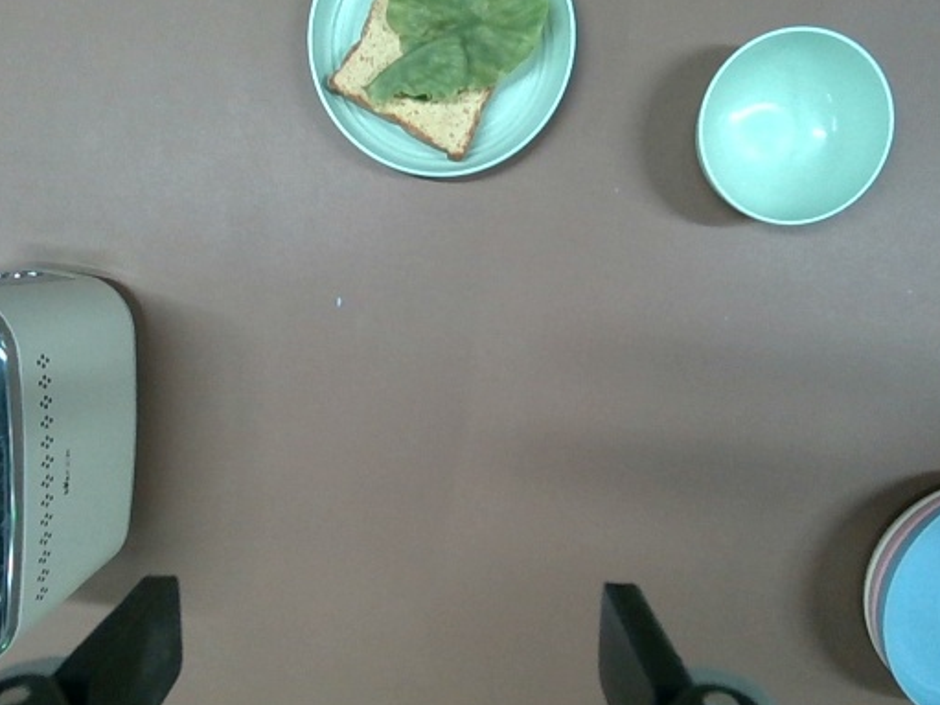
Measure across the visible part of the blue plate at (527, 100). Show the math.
Actual size ~ 20.0 cm
Edges: (308, 39), (574, 39)
Size in pixels = 574 - 308 = 266 px
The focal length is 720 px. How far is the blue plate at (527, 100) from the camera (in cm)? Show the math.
Distance from the camera = focal length * actual size / size in pixels = 720 * 20.0 / 266 = 54.1 cm
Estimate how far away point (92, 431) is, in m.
0.52
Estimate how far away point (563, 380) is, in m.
0.58
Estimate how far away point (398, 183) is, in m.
0.57
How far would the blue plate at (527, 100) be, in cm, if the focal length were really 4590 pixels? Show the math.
Distance from the camera = focal length * actual size / size in pixels = 4590 * 20.0 / 266 = 345.1 cm
